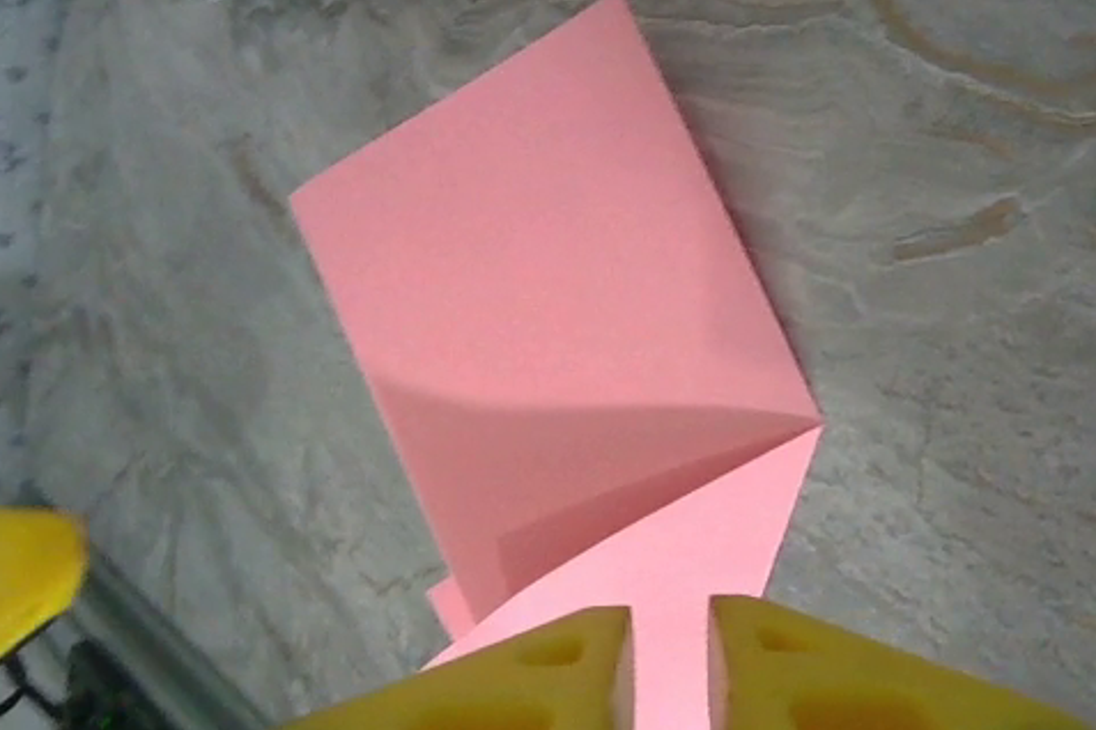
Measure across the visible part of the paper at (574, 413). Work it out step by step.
Actual size ≈ 14.2 cm
Edge pixels: (436, 107), (704, 701)
Apparent size = √((704 - 436)² + (701 - 107)²) = 652 px
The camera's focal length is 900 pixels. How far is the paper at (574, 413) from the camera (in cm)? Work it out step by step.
Distance from the camera = focal length × actual size / apparent size = 900 × 14.2 / 652 = 19.6 cm
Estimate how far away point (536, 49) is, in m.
0.193
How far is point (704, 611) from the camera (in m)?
0.188
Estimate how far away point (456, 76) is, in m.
0.265
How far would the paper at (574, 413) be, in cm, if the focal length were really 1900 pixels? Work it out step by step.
Distance from the camera = focal length × actual size / apparent size = 1900 × 14.2 / 652 = 41.4 cm
